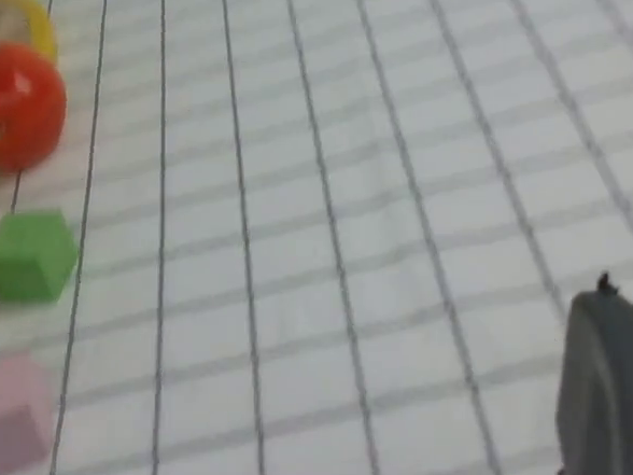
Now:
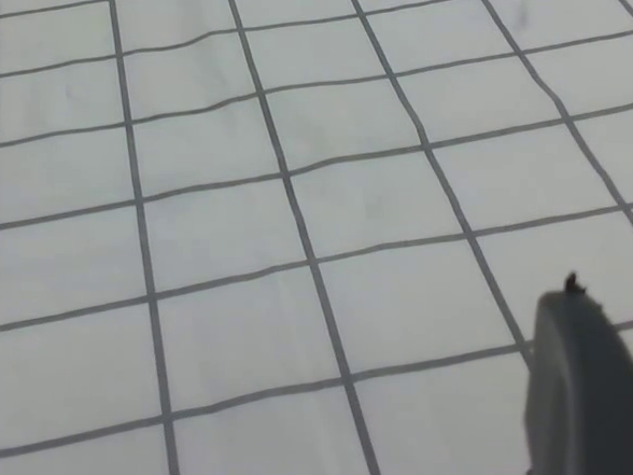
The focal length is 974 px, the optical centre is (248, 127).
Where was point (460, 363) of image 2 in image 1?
out of view
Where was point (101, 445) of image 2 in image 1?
out of view
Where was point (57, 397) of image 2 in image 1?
out of view
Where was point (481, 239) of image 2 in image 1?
hidden
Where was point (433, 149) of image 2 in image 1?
hidden
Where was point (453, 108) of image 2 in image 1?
hidden
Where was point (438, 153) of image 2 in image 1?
hidden
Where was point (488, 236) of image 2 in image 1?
hidden
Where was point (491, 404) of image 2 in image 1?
out of view
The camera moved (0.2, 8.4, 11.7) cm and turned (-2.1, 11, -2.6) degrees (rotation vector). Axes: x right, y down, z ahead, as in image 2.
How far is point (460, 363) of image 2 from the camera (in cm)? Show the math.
In image 1: out of view, so can't triangulate
Estimated depth ~ 25.7 cm
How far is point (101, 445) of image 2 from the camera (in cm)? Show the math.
In image 1: out of view, so can't triangulate
Estimated depth ~ 24.8 cm
